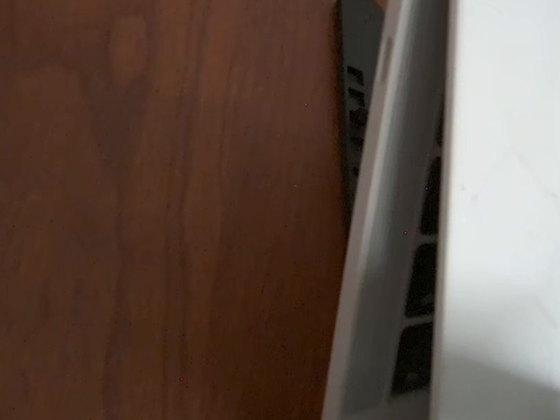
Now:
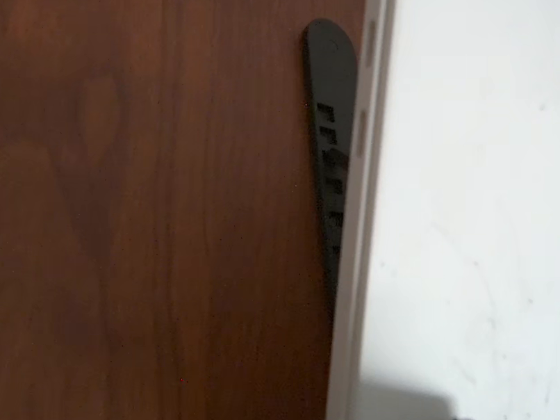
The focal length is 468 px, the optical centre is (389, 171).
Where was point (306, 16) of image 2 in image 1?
out of view
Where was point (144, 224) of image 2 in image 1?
[163, 152]
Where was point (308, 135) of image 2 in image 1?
[335, 94]
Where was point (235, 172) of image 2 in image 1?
[254, 116]
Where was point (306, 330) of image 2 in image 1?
[314, 272]
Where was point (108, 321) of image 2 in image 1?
[123, 234]
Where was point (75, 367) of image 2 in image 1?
[88, 271]
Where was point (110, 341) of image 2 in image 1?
[123, 252]
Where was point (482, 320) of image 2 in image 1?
moved
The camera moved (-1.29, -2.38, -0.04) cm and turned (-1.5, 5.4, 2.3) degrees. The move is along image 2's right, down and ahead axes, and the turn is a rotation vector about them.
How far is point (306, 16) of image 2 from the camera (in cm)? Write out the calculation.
Same point in image 1: out of view, so can't triangulate
Depth by eye ≈ 23.8 cm
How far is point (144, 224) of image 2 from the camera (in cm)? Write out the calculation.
Same point in image 1: (163, 152)
Lens distortion: small
With the camera's turn undone = (163, 152) rotated by (1.5, -5.4, -2.3) degrees = (105, 149)
Disparity in y = 149 − 224 = -75 px
Pixels from centre = 149 − 171 = -22 px
Depth = (focal length × move down − pixels from centre × move ahead) / disparity = (468 × (-2.38) − (-22) × (-0.04)) / (-75) = (-1113.84 − 0.88) / (-75) = -1114.72 / (-75) = 14.9 cm
